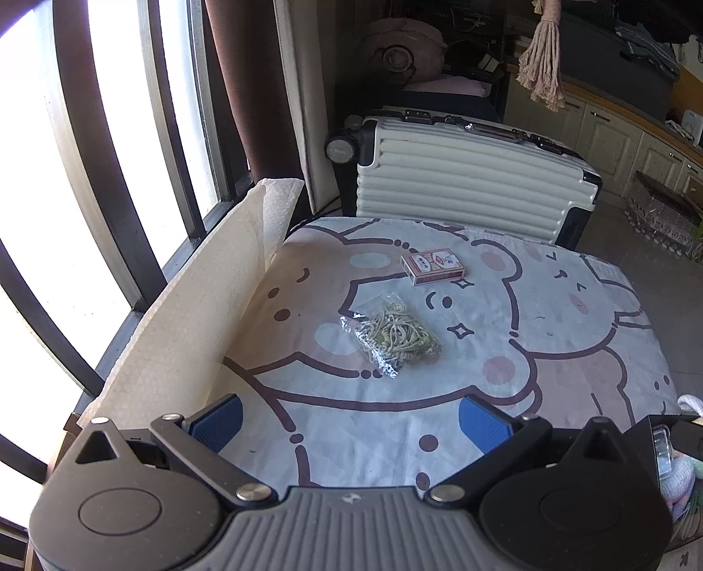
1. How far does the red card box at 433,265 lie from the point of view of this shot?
~50 cm
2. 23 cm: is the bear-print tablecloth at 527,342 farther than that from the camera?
yep
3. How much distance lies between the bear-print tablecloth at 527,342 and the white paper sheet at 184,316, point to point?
~43 cm
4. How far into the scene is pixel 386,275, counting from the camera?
~50 cm
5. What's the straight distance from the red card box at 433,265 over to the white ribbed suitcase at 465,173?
~19 cm
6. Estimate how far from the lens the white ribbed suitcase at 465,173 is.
~51 cm
